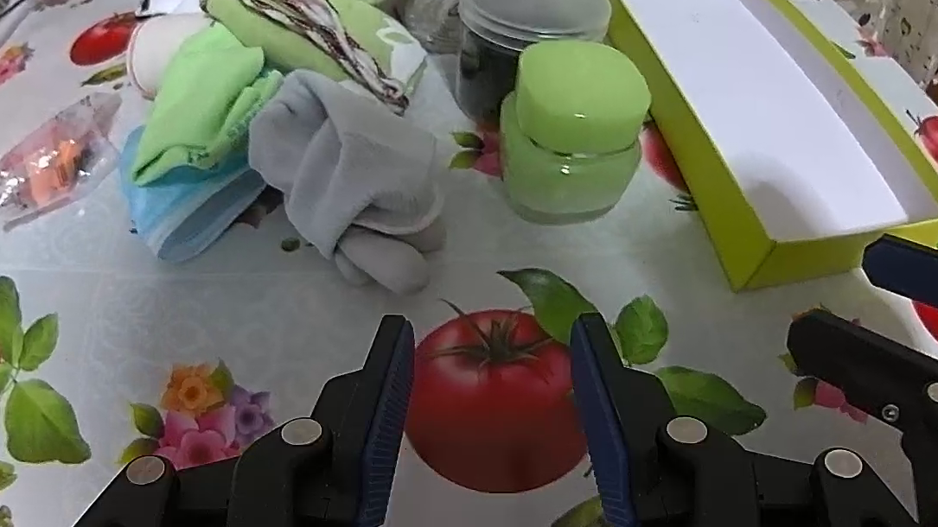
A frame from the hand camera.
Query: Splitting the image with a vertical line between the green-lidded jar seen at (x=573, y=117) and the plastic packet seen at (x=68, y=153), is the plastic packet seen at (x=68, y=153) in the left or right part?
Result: Left
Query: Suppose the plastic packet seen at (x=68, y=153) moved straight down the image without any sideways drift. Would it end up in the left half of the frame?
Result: Yes
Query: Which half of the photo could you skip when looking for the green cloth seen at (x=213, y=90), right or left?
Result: Right
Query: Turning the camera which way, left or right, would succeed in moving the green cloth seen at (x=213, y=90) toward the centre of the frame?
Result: Left
